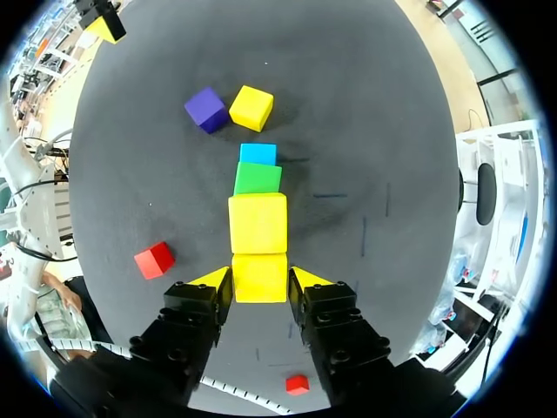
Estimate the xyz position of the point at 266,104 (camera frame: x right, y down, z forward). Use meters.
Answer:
(0.000, -0.086, 0.143)

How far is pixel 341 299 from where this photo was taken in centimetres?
6.4

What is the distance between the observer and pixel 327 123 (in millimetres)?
171

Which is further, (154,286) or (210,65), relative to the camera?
(154,286)

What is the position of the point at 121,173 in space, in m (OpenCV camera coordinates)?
(-0.184, -0.037, 0.178)

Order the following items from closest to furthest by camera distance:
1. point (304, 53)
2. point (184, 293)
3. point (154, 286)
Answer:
point (184, 293) → point (304, 53) → point (154, 286)

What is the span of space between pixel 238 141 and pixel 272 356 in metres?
0.293

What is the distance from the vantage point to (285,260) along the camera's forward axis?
0.313 feet

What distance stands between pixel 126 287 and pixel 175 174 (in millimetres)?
195

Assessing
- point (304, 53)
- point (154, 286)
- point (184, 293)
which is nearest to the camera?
point (184, 293)

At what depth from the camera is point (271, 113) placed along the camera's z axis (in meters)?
0.172

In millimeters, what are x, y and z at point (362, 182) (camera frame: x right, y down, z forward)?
(102, -22, 177)

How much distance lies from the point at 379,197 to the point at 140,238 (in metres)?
0.287

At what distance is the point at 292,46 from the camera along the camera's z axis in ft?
0.527

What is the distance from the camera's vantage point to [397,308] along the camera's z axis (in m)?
0.194

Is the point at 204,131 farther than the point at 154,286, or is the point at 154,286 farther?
the point at 154,286

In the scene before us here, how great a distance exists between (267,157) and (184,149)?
9.4 cm

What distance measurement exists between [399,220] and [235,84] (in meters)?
0.247

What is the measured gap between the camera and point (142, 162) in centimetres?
17.6

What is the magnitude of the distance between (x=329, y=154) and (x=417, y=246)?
0.585 feet

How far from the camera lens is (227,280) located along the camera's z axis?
90 mm

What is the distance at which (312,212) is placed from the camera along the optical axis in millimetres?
181
